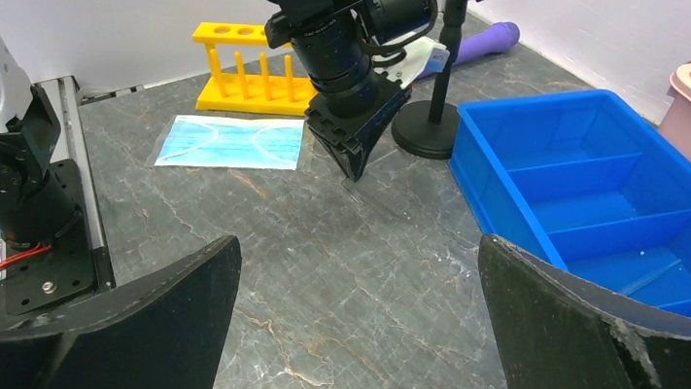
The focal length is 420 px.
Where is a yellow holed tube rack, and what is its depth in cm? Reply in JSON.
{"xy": [240, 91], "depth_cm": 59.3}
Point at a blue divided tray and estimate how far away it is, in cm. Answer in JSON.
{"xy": [578, 184], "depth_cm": 46.4}
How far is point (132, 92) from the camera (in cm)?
64.9
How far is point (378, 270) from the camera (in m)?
0.415
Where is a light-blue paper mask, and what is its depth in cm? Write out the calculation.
Position in the image: (212, 142)
Edge pixels: (165, 140), (300, 144)
Apparent size = √((300 − 165)² + (144 − 140)²) = 135 px
Real size ≈ 17.4 cm
Depth = focal length × real size / apparent size = 420 × 17.4 / 135 = 54.1 cm
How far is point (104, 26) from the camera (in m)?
0.613
